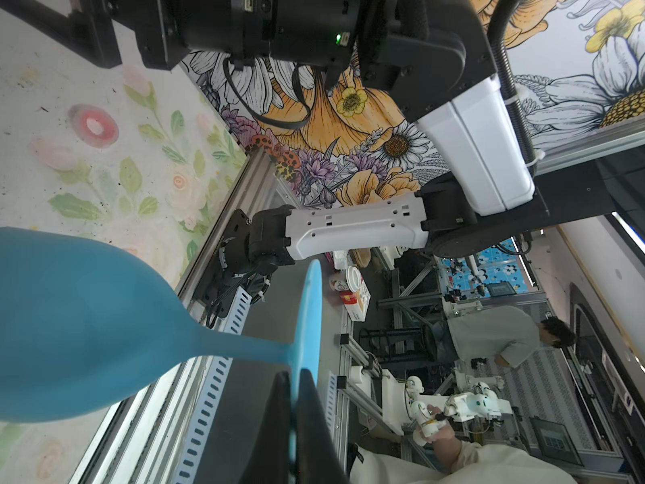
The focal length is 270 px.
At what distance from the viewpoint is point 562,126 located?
1.934ft

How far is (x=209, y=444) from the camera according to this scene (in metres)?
0.387

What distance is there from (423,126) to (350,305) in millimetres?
723

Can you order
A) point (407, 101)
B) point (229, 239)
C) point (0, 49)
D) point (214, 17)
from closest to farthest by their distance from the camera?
point (214, 17) → point (407, 101) → point (0, 49) → point (229, 239)

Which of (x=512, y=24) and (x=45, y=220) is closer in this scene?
(x=45, y=220)

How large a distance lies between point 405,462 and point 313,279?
111.5 centimetres

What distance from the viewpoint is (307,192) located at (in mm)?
769

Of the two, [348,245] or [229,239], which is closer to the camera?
[348,245]

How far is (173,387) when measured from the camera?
361 mm

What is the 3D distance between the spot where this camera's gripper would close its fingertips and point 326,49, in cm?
18.1

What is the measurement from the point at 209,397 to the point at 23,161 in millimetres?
365

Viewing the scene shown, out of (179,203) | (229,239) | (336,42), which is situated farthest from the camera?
(229,239)

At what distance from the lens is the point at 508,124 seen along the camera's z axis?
23.6 cm

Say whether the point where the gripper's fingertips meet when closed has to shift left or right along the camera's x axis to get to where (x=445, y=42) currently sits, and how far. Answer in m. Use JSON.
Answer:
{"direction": "right", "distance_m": 0.082}

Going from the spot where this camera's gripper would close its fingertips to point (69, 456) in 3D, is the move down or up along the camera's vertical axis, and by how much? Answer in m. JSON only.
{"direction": "down", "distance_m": 0.152}

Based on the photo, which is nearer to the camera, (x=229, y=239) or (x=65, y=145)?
(x=65, y=145)

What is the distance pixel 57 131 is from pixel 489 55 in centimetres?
43.9

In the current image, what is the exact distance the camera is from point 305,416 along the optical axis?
0.245ft

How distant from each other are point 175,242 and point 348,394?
2.016 feet

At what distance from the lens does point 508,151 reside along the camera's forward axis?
255mm

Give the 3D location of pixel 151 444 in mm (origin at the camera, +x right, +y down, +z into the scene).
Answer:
(-211, 232, 320)

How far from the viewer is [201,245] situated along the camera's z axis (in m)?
0.445

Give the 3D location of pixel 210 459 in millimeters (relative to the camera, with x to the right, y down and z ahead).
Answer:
(-163, 291, 384)

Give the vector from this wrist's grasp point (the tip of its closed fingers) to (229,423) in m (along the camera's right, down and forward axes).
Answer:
(-0.138, 0.220, 0.331)

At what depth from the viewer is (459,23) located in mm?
167

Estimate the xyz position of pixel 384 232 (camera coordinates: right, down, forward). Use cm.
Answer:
(8.2, -1.4, 38.3)

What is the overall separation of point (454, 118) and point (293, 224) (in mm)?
245
